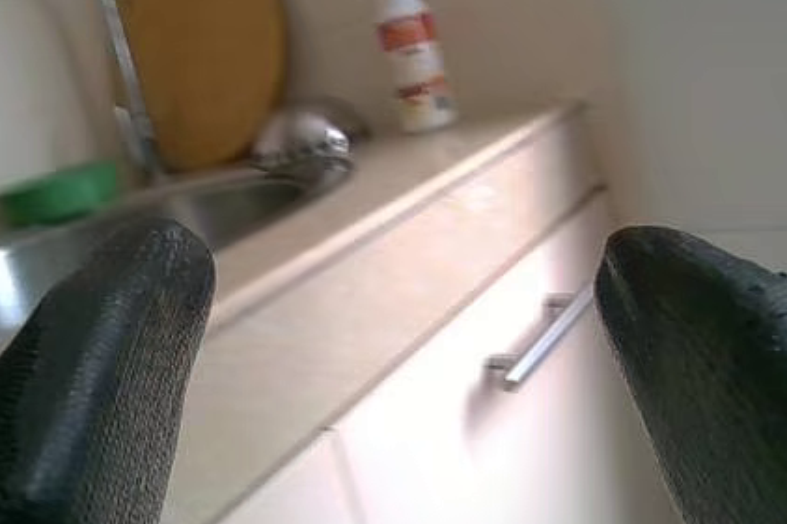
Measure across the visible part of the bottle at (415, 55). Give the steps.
Physical size ≈ 4.6 cm
Endpoints: (391, 62), (439, 49)
Size in the image = √((439 − 391)² + (62 − 49)²) = 50 px
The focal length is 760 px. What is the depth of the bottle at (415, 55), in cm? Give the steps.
Depth = focal length × physical size / size in the image = 760 × 4.6 / 50 = 69.9 cm
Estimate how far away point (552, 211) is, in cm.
58.5
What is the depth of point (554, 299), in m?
0.576
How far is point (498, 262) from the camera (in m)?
0.519
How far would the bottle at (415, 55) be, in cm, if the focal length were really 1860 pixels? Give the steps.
Depth = focal length × physical size / size in the image = 1860 × 4.6 / 50 = 171.1 cm
